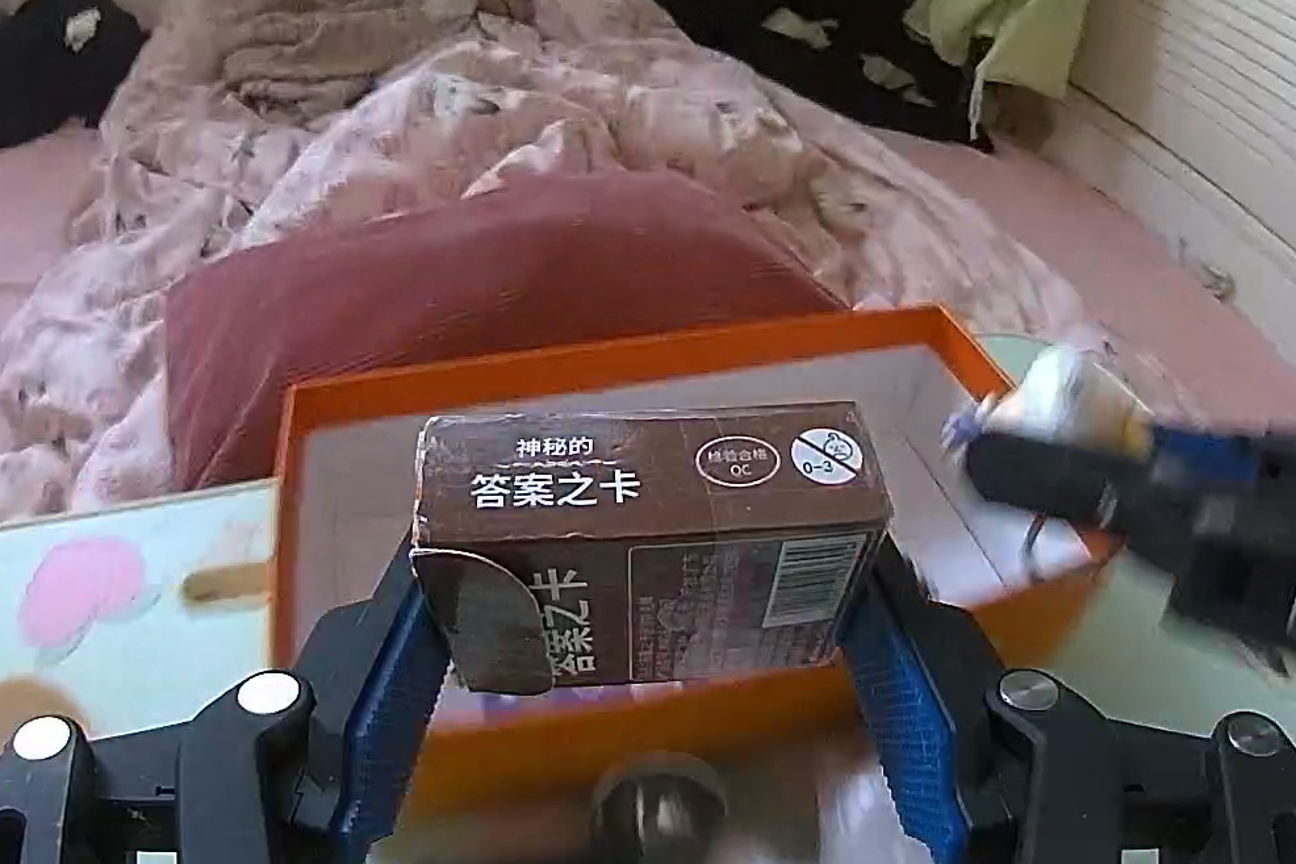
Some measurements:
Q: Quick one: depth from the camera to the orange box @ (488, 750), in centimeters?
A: 16.3 centimeters, roughly.
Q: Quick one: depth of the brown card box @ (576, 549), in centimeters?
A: 9.1 centimeters, roughly.
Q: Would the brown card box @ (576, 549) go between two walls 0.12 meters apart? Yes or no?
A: Yes
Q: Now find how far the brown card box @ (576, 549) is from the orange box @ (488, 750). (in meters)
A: 0.103 meters
